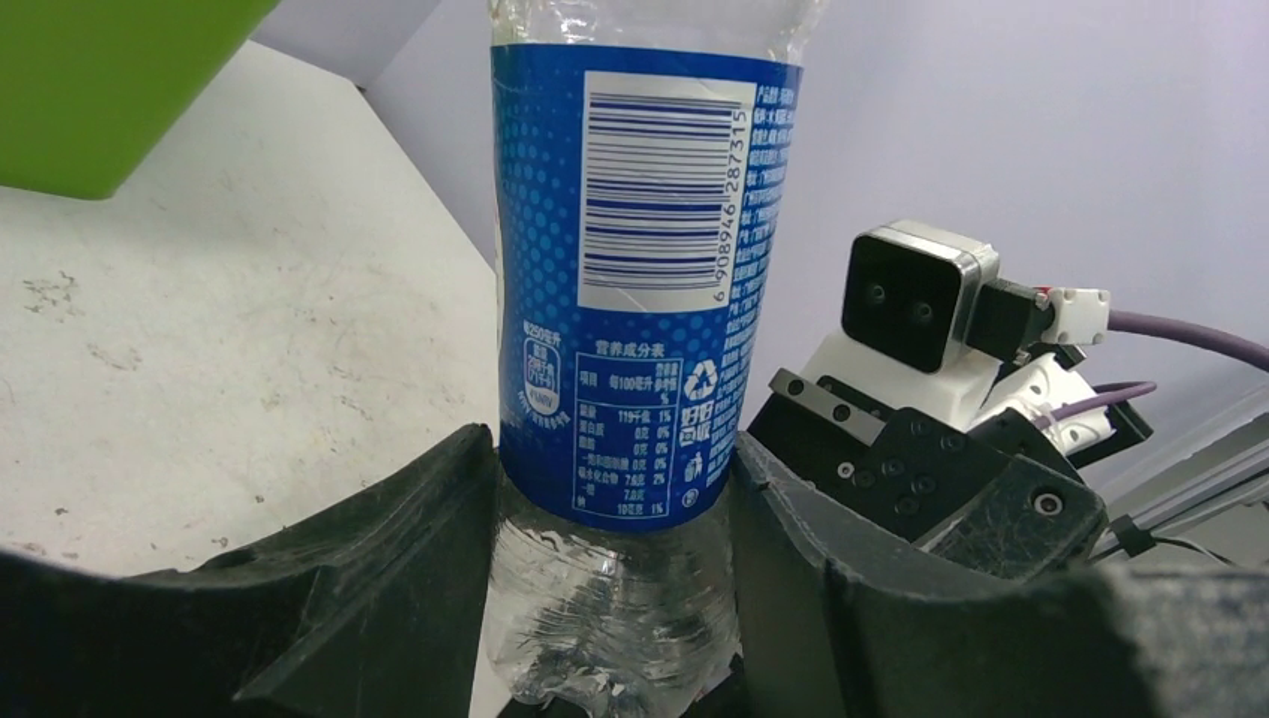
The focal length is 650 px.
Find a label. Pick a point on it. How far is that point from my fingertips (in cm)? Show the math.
Where the fingertips would meet: pixel (608, 440), depth ≈ 14.9 cm
Label: pixel (641, 133), depth ≈ 9.0 cm
Ahead = object depth - fingertip depth = 9.0 - 14.9 = -5.9 cm
Right of the fingertips ≈ 0.7 cm
Down from the fingertips ≈ -4.9 cm
Distance = √(ahead² + right² + down²) = √((-5.9)² + 0.7² + (-4.9)²) = 7.7 cm
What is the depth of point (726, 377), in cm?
11.4
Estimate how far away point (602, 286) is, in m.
0.10
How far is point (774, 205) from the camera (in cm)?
10.8
